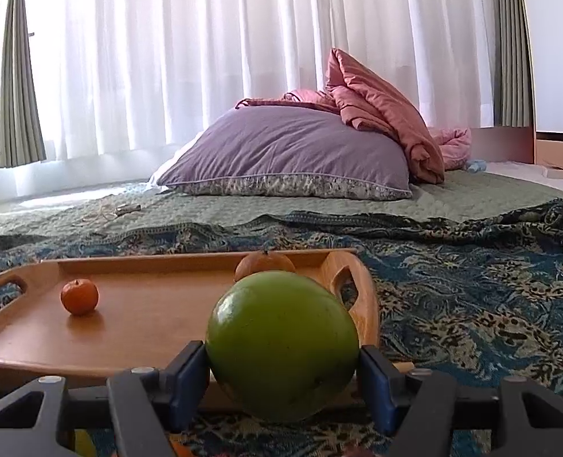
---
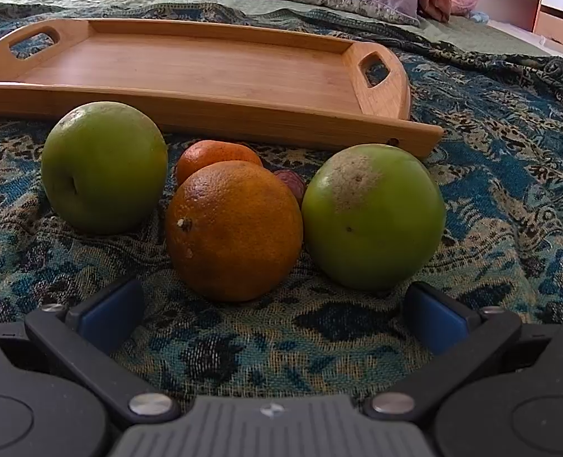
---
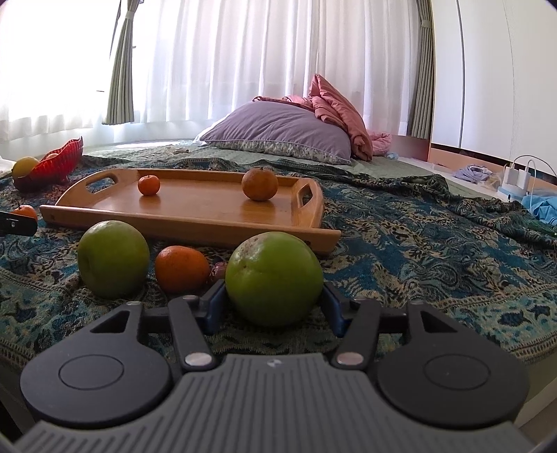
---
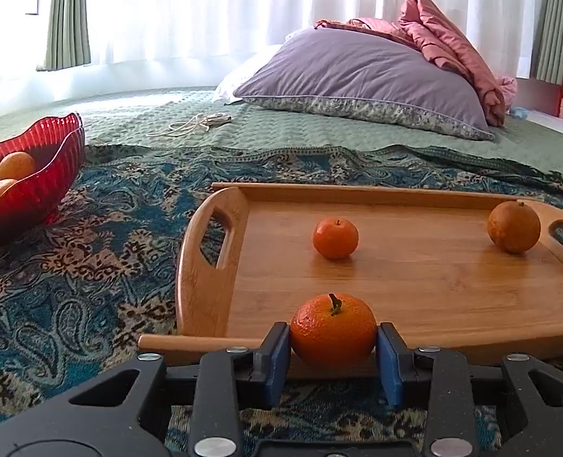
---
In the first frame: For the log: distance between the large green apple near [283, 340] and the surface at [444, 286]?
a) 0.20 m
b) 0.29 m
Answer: b) 0.29 m
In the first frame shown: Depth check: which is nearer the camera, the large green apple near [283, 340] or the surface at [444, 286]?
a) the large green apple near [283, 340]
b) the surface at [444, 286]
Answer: a) the large green apple near [283, 340]
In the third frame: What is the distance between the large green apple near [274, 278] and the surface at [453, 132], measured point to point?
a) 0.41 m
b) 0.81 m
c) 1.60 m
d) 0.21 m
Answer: c) 1.60 m
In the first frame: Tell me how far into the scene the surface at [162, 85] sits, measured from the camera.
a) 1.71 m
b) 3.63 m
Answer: a) 1.71 m
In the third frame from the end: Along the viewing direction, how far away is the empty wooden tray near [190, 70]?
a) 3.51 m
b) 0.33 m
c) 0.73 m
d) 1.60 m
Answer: b) 0.33 m
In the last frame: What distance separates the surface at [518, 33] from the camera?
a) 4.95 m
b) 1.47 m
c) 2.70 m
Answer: b) 1.47 m
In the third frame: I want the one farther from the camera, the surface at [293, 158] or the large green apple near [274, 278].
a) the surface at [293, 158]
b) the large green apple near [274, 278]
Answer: a) the surface at [293, 158]
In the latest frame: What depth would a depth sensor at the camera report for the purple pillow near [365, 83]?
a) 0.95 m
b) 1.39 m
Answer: a) 0.95 m
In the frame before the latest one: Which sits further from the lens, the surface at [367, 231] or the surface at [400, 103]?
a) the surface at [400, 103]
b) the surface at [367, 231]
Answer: a) the surface at [400, 103]
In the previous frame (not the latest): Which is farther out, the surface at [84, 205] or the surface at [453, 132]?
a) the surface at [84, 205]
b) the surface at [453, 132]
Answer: b) the surface at [453, 132]
